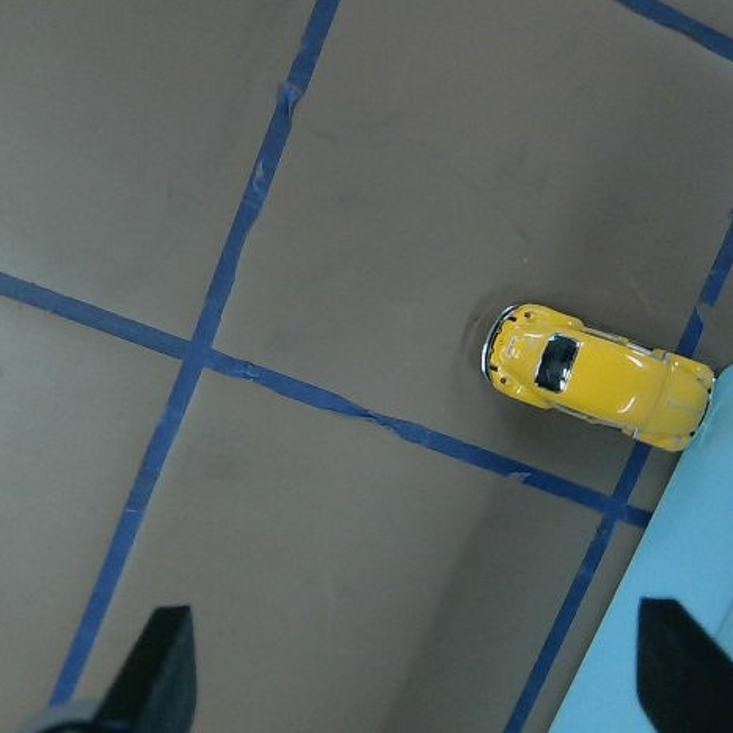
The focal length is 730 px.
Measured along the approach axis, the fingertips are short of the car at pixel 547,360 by 19.2 centimeters.
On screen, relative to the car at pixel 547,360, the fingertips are lower.
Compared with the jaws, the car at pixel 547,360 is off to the right.
